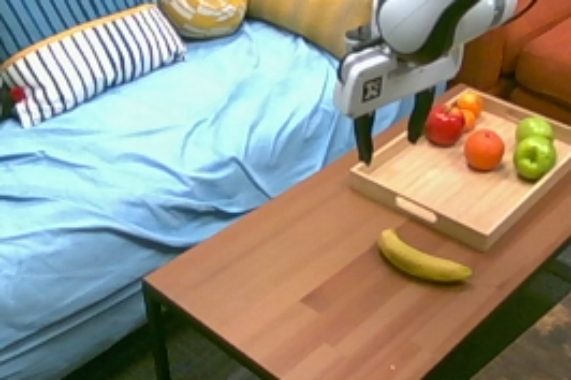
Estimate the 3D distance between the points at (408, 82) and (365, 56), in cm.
8.9
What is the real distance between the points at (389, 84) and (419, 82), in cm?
5.7
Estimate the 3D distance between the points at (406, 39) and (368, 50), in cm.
15.2
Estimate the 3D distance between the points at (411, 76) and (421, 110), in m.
0.080
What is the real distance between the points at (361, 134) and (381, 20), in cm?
24.6
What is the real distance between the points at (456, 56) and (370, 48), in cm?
15.4
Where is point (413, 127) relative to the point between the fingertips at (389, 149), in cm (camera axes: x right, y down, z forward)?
3.4, -3.1, 0.6
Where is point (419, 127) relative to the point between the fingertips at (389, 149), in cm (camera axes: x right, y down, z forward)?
4.2, -3.0, -0.2
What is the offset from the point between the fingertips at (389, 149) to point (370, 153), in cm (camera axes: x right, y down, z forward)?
-3.0, 0.7, -4.2
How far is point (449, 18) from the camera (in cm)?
87.5
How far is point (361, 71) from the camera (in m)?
1.047
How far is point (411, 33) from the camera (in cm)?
90.0
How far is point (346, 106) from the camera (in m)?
1.067
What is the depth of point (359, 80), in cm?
105.2
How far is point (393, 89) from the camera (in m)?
1.103
